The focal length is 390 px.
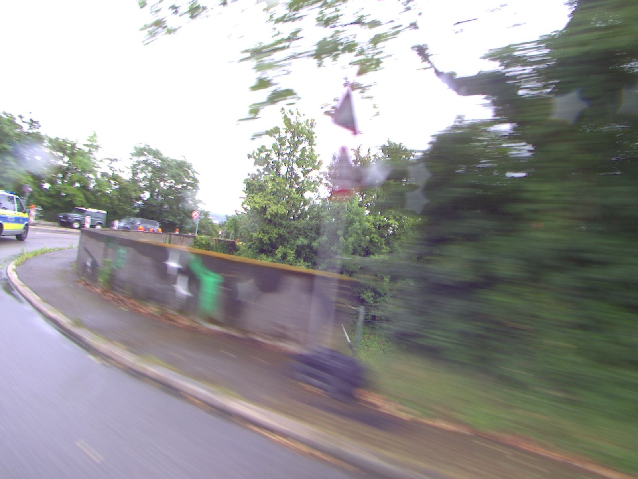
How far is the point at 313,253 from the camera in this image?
35.1 meters

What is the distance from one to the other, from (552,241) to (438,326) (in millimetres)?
1600

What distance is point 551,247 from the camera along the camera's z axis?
4.08 metres

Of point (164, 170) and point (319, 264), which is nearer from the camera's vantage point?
point (319, 264)

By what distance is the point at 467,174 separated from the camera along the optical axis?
4613mm

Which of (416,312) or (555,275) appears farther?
(416,312)

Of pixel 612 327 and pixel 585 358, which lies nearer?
pixel 585 358

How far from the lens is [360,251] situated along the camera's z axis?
30.4 metres

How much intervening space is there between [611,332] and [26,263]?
13.0 metres

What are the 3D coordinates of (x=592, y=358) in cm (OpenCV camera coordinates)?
(272, 114, 380)

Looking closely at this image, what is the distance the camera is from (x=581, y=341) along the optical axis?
4279mm

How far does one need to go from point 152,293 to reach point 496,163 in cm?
569

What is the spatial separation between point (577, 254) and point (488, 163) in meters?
1.48

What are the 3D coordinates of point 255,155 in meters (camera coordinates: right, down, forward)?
(-5.69, -7.33, 36.17)

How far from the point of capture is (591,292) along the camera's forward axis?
430 cm

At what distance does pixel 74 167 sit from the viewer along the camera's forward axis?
40679mm

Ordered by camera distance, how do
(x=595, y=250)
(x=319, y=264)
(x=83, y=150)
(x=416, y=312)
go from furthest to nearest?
(x=83, y=150) > (x=319, y=264) > (x=416, y=312) > (x=595, y=250)

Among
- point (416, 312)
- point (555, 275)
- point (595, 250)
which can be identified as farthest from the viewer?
point (416, 312)

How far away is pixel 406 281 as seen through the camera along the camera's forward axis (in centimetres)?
626

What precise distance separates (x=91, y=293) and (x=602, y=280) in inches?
328

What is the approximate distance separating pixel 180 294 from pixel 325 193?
25.3 metres

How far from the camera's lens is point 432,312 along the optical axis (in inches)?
208

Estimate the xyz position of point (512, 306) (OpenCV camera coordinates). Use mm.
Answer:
(1989, 661, 3957)
